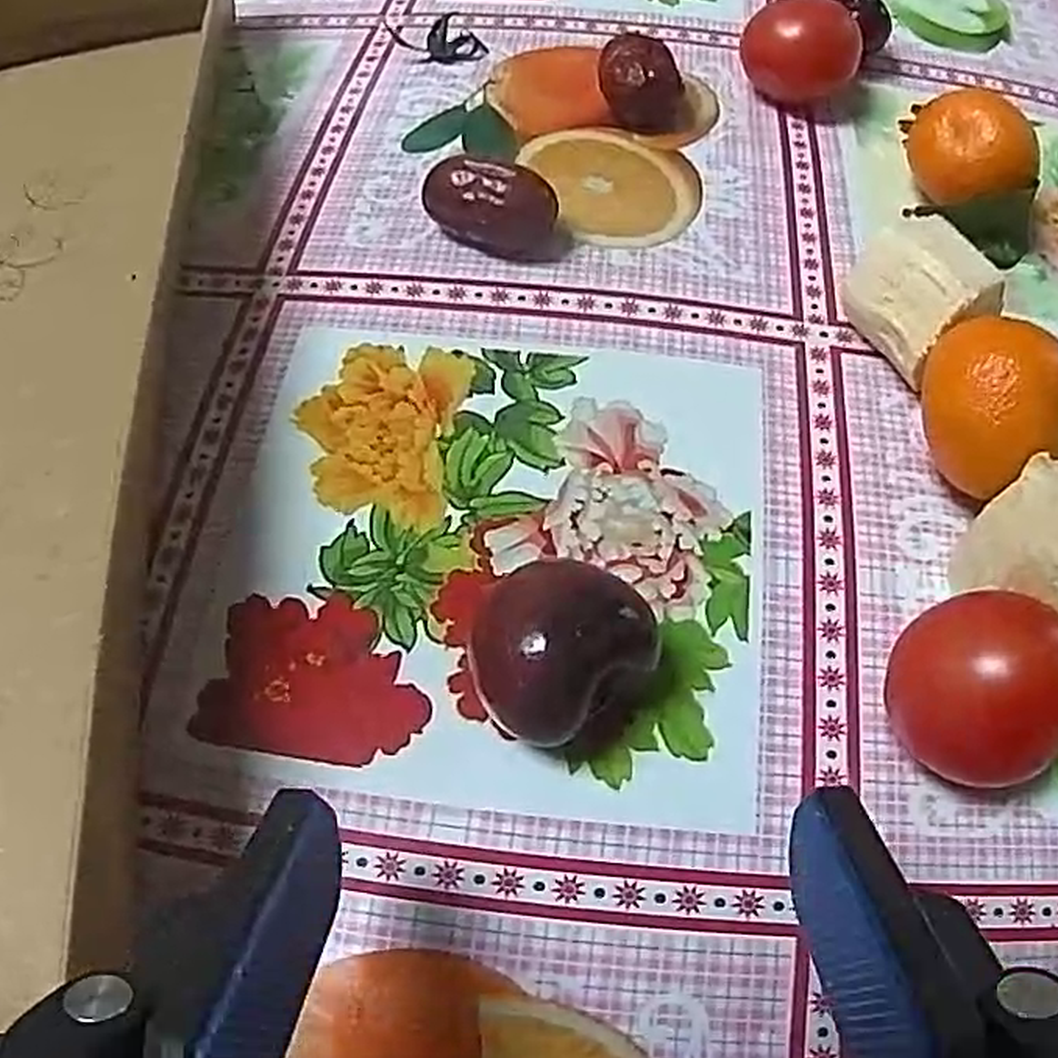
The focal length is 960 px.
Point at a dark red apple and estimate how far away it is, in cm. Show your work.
Location: (565, 653)
Edge pixels: (530, 746), (590, 565)
Size in the image = √((590 − 530)² + (746 − 565)²) = 191 px
Actual size ≈ 2.9 cm
Distance from the camera = focal length × actual size / size in the image = 960 × 2.9 / 191 = 14.6 cm
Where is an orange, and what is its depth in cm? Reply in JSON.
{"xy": [1002, 406], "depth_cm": 15.7}
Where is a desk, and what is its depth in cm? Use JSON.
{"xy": [715, 1032], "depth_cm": 13.1}
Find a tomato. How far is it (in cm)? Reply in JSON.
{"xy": [986, 687], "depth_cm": 13.2}
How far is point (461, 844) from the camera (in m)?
0.15
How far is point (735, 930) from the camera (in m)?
0.14
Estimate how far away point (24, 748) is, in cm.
14.5
